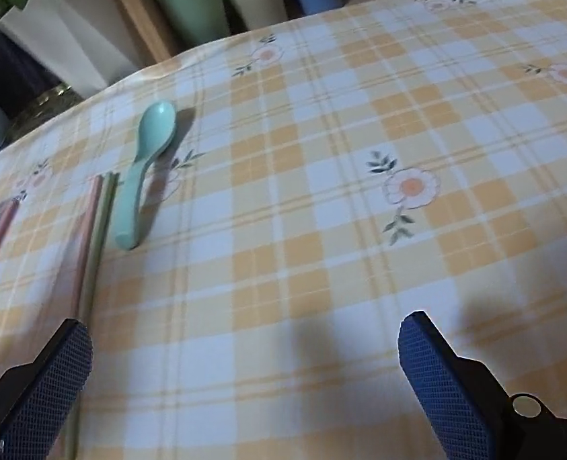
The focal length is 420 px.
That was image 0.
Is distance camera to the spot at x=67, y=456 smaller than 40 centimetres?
yes

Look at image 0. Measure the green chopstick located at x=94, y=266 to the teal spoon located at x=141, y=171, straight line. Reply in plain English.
Approximately 7.4 centimetres.

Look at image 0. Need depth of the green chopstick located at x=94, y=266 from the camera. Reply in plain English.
Roughly 25.4 centimetres from the viewpoint.

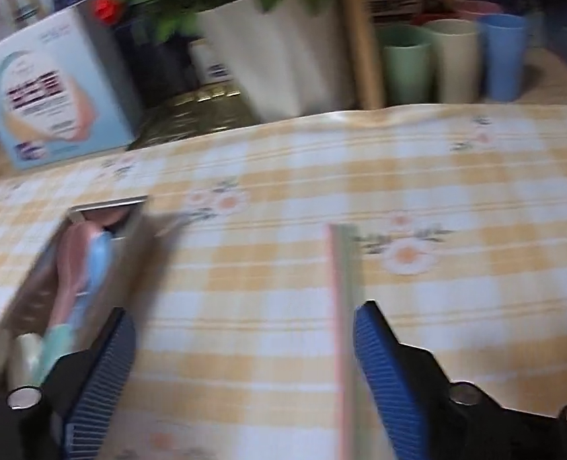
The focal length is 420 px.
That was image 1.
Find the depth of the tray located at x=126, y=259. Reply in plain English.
The depth is 31.1 centimetres.

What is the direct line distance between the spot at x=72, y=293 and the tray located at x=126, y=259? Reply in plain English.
Somewhere around 6.1 centimetres.

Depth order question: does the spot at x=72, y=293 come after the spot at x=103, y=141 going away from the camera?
no

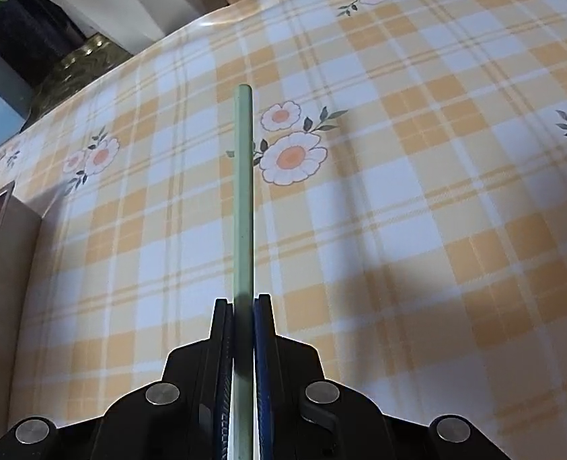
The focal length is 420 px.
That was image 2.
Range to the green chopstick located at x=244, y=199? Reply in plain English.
That's 15.1 centimetres.

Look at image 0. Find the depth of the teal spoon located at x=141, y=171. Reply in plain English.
Roughly 27.7 centimetres.

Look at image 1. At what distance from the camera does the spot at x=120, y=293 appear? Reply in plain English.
It's about 29.8 centimetres away.

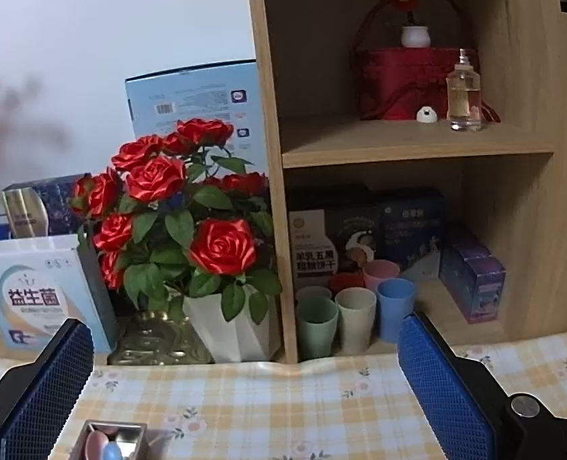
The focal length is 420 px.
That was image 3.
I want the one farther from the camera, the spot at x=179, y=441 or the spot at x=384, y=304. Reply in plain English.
The spot at x=384, y=304 is further away.

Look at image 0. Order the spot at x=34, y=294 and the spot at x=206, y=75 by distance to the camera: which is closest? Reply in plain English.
The spot at x=34, y=294 sits closer.

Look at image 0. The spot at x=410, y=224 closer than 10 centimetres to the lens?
no

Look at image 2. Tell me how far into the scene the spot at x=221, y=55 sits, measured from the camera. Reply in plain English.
It's roughly 31.7 centimetres from the lens.

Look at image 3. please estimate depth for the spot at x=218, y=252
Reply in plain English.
49.9 centimetres.

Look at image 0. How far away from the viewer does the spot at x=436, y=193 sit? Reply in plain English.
Maybe 21.2 centimetres.

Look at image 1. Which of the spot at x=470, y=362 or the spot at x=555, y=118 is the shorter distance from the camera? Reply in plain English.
The spot at x=470, y=362, I think.

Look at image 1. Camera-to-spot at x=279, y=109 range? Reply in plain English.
About 47.2 centimetres from the camera.

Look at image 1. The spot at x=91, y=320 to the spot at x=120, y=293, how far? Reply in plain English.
About 4.4 centimetres, straight-line.

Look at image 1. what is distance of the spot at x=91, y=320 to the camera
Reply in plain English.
Approximately 25.6 centimetres.

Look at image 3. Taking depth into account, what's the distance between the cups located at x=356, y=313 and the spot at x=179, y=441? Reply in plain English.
Approximately 34.5 centimetres.

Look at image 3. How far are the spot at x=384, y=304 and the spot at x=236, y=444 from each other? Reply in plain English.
Best guess: 34.0 centimetres.

